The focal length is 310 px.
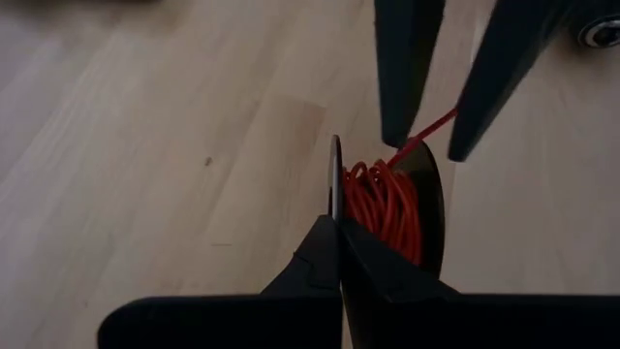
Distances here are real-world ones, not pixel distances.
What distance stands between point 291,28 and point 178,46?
0.08 meters

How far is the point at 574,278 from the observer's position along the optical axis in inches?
6.42

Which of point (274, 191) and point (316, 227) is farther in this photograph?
point (274, 191)

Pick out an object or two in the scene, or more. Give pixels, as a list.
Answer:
- spool (335, 179)

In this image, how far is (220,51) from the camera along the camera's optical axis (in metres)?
0.22

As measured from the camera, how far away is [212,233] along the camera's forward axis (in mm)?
174

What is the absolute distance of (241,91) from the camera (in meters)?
0.21

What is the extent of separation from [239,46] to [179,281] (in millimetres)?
162

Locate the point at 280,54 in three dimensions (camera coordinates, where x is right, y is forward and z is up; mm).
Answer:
(-22, 222, 87)

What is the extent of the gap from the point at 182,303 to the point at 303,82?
0.635 ft

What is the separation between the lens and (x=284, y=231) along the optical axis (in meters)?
0.17

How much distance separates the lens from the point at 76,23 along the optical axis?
0.770 feet

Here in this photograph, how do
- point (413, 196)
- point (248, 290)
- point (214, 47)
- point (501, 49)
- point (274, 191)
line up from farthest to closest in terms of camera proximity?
point (214, 47)
point (274, 191)
point (248, 290)
point (413, 196)
point (501, 49)

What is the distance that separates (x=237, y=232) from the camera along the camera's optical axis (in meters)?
0.17

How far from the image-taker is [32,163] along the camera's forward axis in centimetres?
19.1

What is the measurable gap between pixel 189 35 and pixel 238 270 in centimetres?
17.4

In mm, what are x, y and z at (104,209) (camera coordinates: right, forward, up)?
(-120, 180, -19)

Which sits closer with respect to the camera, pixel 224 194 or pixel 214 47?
pixel 224 194
